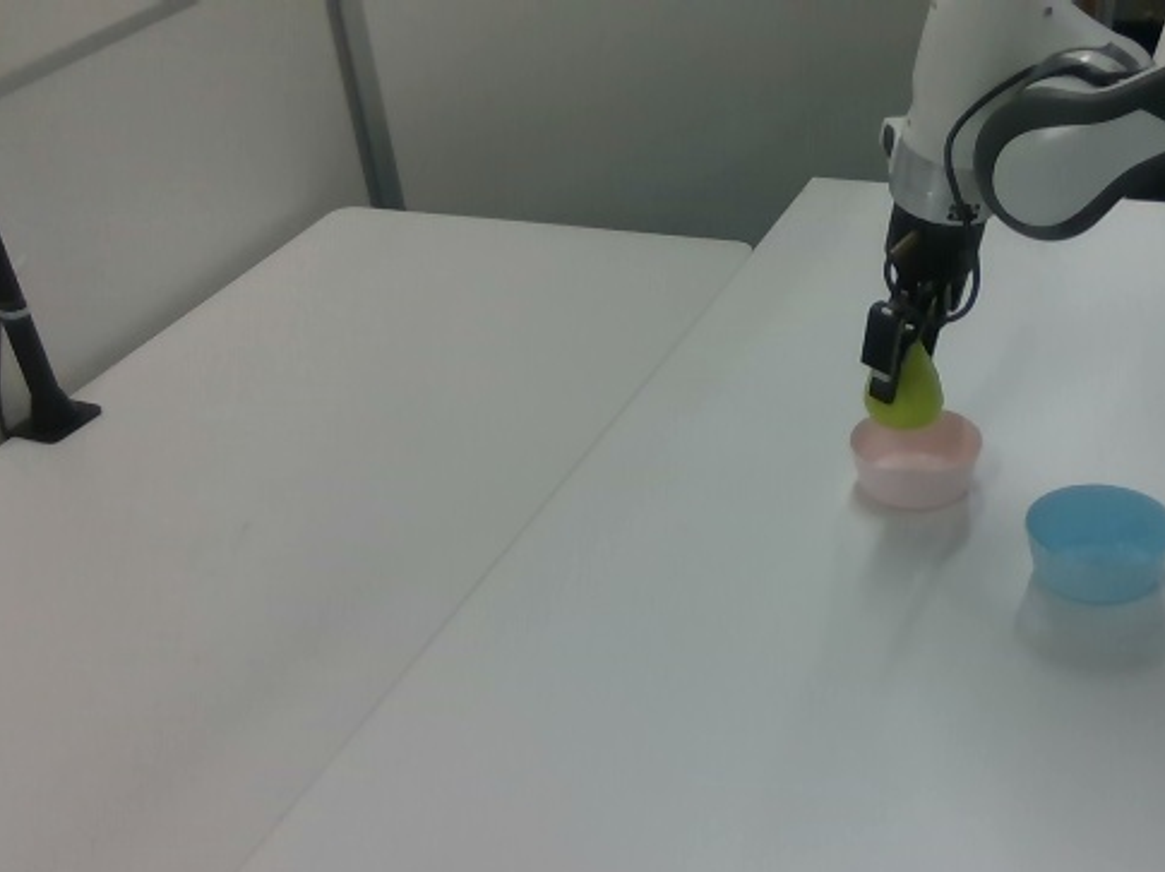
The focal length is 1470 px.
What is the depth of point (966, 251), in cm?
114.0
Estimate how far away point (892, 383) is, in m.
1.221
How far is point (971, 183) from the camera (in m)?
1.085
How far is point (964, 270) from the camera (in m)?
1.154
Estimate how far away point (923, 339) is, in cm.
127.0
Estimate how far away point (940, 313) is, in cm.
123.5
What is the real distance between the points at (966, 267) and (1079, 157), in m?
0.215
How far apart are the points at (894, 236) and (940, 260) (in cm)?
4.1
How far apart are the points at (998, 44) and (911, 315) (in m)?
0.235
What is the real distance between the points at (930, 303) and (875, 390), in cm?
8.9
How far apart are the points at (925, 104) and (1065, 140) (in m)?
0.151
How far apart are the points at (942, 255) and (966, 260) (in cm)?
2.4
